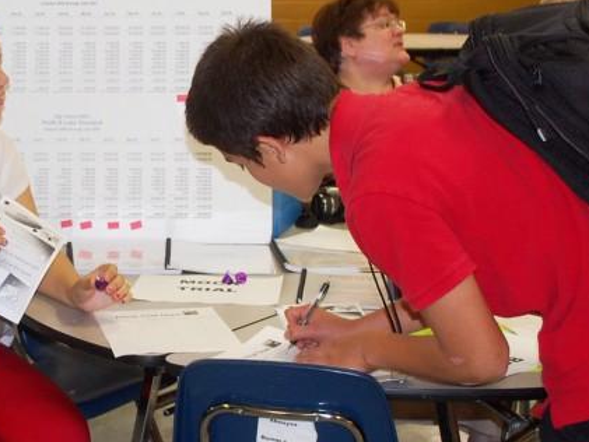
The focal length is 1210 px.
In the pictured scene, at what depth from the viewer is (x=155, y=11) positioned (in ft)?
9.35

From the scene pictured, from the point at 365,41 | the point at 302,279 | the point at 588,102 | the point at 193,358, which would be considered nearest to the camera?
the point at 588,102

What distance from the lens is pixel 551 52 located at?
5.13 ft

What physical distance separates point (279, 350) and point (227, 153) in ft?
1.40

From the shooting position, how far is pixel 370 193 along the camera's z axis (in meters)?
1.55

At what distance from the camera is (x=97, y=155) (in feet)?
9.33

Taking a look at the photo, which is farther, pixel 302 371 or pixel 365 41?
pixel 365 41

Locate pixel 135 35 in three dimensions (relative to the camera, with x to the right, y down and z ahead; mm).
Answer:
(-378, -440, 2850)

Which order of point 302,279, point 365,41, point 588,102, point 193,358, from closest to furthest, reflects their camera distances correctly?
point 588,102, point 193,358, point 302,279, point 365,41

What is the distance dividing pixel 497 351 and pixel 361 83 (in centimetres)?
185

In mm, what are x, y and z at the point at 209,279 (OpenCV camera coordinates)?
(-181, 123, 2560)

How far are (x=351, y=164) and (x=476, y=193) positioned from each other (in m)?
0.17

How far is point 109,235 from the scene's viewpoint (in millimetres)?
2840

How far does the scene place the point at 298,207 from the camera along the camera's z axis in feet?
10.1

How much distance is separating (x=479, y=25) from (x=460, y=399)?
0.57 m

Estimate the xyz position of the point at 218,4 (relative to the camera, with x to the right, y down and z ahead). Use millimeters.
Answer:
(-179, -511, 2859)

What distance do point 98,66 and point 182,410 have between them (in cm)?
127

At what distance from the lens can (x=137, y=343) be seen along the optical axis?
2.07 metres

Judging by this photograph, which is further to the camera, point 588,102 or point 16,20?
point 16,20

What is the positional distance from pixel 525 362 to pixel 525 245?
42 cm

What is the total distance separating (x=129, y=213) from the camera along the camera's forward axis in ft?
9.38

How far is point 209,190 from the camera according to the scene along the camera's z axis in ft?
9.46

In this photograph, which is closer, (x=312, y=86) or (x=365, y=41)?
(x=312, y=86)
